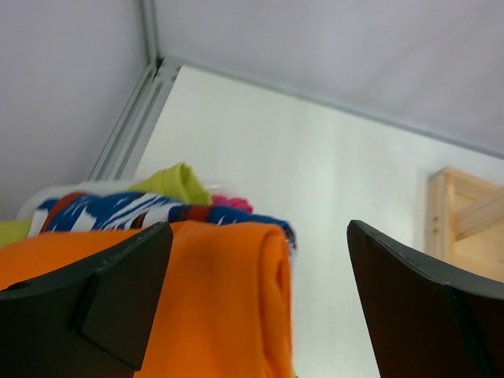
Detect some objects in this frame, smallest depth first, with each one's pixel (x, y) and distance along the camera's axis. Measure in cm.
yellow-green cloth: [179, 182]; 32.2 cm
pink cloth: [240, 203]; 37.3 cm

